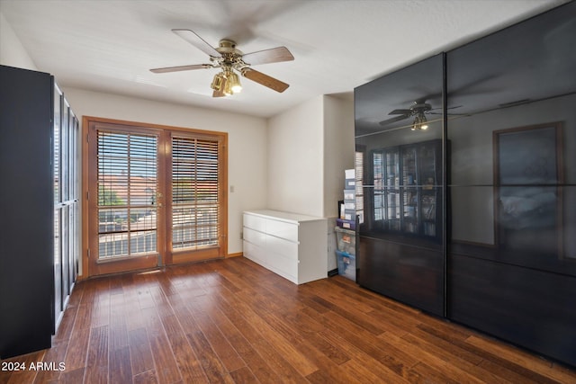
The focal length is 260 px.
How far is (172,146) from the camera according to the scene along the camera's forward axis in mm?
4129

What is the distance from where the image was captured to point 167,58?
2658 millimetres

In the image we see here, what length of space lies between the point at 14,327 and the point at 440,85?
3.97 m

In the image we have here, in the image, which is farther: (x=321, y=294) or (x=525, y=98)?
(x=321, y=294)

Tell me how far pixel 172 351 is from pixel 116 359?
378 millimetres

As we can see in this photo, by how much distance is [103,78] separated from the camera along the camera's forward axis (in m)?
3.15

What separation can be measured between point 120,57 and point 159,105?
144cm

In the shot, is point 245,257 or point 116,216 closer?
point 116,216

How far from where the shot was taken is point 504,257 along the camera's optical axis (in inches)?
81.7

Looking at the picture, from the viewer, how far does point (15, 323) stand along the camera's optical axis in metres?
1.91

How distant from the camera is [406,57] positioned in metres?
2.63

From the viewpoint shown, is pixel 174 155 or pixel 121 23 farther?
pixel 174 155

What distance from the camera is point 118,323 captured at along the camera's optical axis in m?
2.45

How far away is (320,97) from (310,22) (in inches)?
66.8

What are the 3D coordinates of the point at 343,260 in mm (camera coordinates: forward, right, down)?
(3652, 766, 947)

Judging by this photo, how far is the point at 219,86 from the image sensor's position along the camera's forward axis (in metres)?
2.43

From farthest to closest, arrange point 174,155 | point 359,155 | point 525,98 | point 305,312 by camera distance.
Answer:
point 174,155
point 359,155
point 305,312
point 525,98

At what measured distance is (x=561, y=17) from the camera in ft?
5.88

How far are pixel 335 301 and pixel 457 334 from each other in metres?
1.13

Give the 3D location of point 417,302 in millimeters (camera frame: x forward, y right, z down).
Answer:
(2672, 1308, 1121)

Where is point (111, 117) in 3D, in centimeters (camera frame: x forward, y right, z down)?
(371, -248, -105)

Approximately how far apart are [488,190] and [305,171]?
238 centimetres

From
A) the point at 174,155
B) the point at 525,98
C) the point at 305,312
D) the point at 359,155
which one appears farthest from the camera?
the point at 174,155
